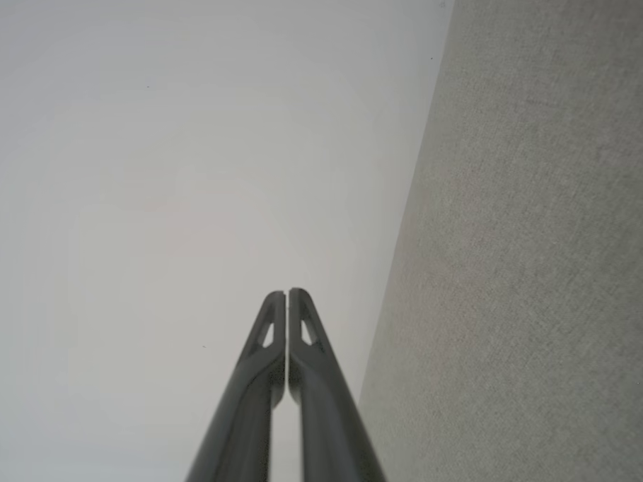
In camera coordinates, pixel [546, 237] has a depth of 19.5 centimetres.
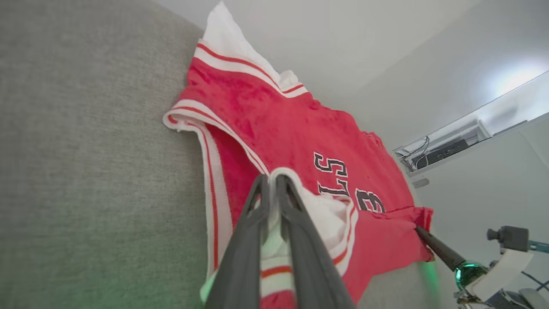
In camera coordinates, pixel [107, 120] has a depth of 13.7 centimetres.
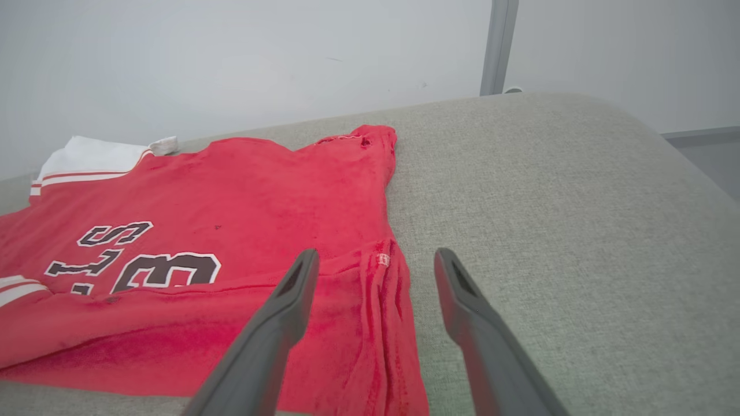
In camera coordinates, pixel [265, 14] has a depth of 41.9 centimetres.
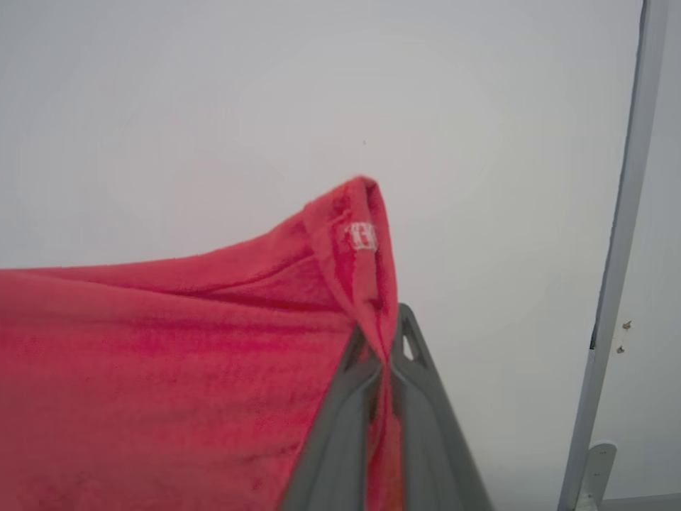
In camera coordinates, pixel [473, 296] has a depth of 36.4 centimetres.
